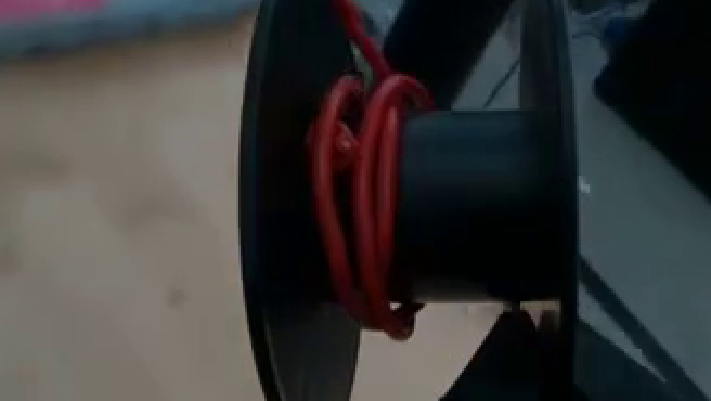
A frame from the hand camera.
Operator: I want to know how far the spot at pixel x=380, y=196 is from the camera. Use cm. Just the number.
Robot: 10.8
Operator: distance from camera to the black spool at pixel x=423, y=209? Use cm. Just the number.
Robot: 10.9
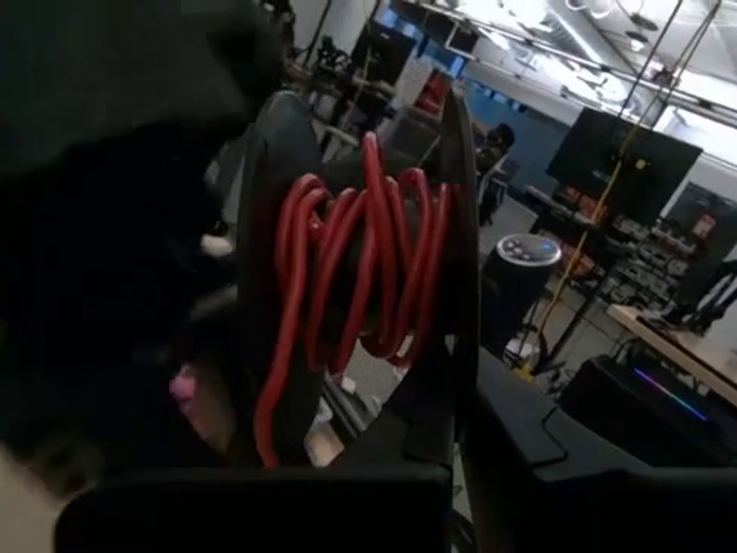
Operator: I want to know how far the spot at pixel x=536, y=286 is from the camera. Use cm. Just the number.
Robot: 93.9
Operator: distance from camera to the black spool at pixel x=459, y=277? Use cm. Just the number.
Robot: 10.3
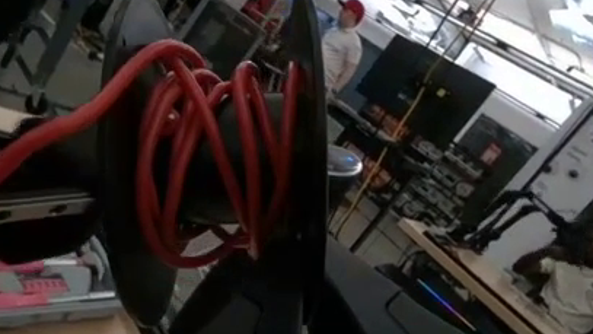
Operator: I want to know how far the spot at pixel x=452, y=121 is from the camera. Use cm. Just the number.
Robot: 252.1
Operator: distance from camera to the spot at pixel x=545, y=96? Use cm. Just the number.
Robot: 476.0
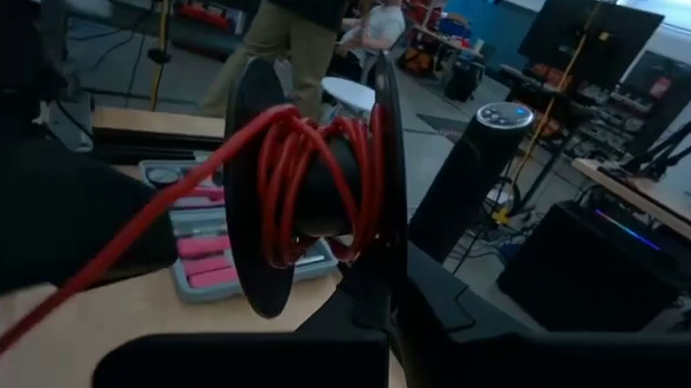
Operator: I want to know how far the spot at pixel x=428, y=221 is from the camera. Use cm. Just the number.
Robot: 99.3
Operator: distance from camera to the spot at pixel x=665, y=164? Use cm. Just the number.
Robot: 222.9
